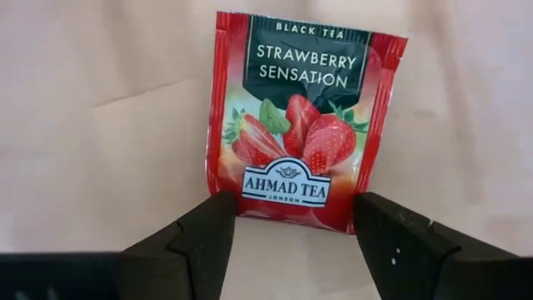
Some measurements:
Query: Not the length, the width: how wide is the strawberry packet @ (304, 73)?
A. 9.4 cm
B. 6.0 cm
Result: B
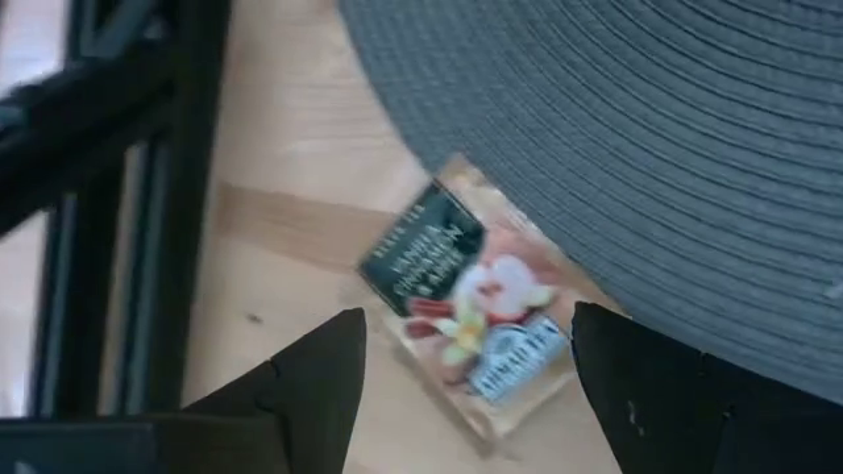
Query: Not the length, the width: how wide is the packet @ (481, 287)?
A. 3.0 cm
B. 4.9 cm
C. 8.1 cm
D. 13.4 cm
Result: C
